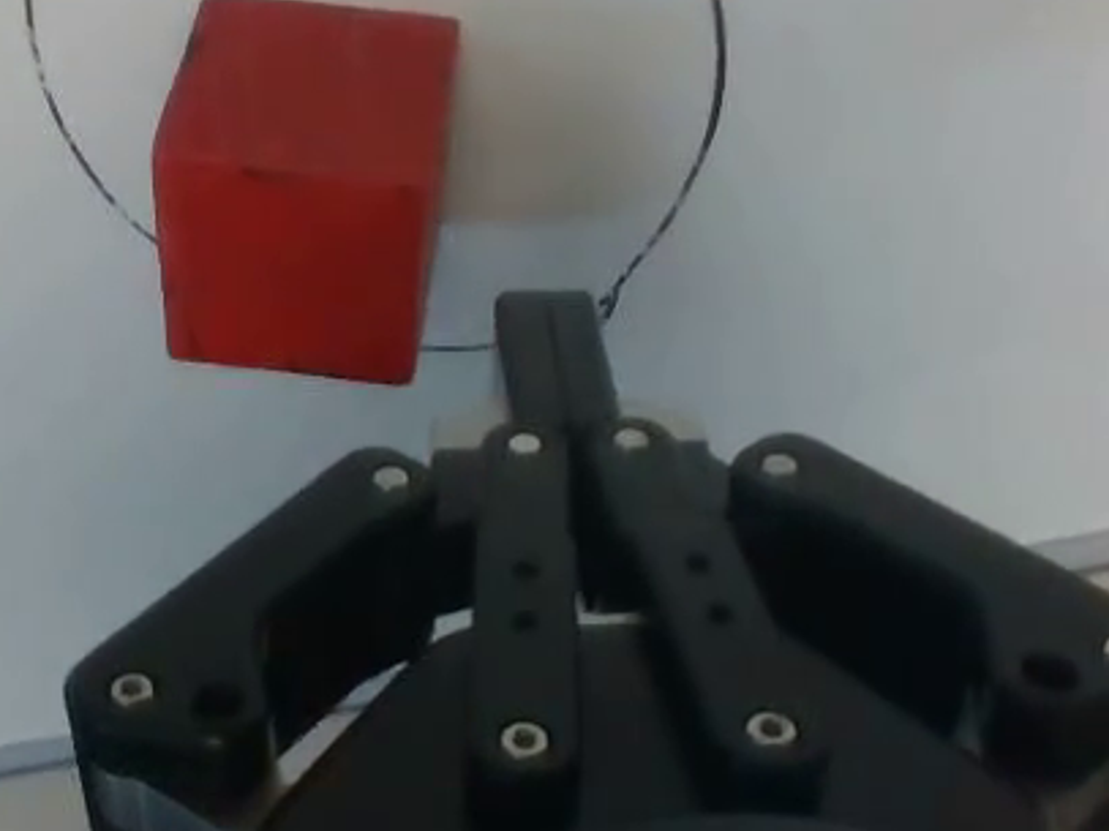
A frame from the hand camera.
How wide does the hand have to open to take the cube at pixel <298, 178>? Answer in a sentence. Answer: The span of the cube at pixel <298, 178> from edge to edge is 49 millimeters.
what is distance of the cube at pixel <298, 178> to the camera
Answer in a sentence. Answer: The camera sees the cube at pixel <298, 178> at a depth of 277 millimeters.
